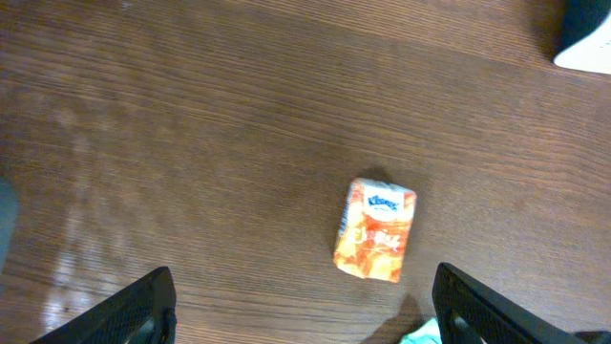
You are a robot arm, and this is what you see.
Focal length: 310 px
Between the spot at [138, 171] and the spot at [487, 299], which is further from where the shot was taken? -> spot at [138, 171]
The spot at [556, 213] vs the spot at [376, 268]: how much deeper into the scene is the first? Use cm. Just the number. -> 3.8
Looking at this photo, what's the depth of the spot at [478, 164]? Use cm. Just the number. -> 28.1
Any idea how far the spot at [556, 213] is from the spot at [53, 206]? Use cm. Just the number. -> 44.6
For the log: distance between the spot at [214, 246] and the spot at [487, 299]? Use cm. Just the number. -> 23.1
Work out how far the spot at [53, 206] is from the camera's viewpoint. Use cm. Just the number. -> 25.8
Give the depth of the spot at [214, 246] relative to the camera. Use cm. Just the number. -> 26.7
Distance from the spot at [138, 171] to the spot at [376, 268]? Use cm. Just the number. -> 21.4
